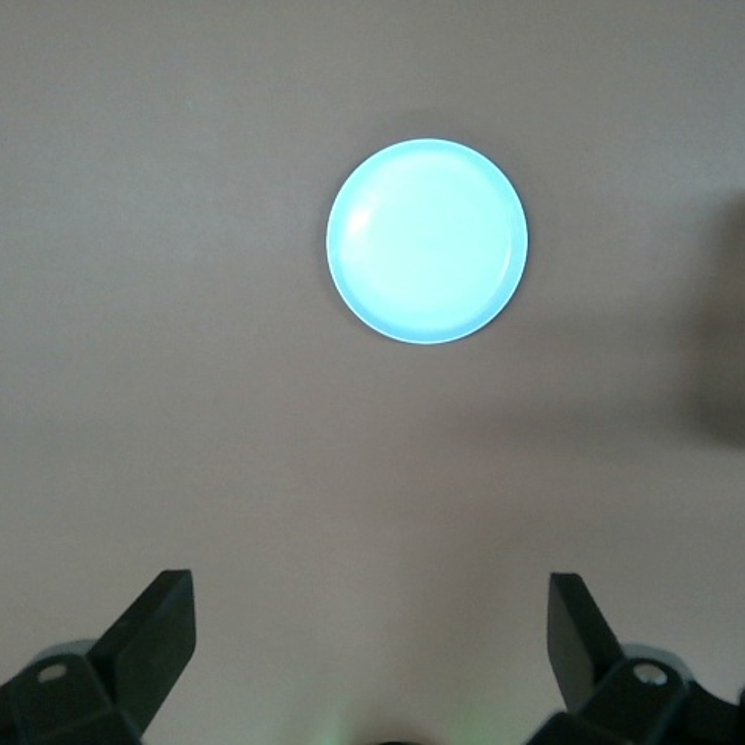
Prompt: Estimate how far the light blue plate at (427, 239) sits to the left or right of the gripper tips.
Response: Right 0.028 meters.

Prompt: How far does the hand have to reach forward to get level with the light blue plate at (427, 239)?
Response: 0.417 meters.

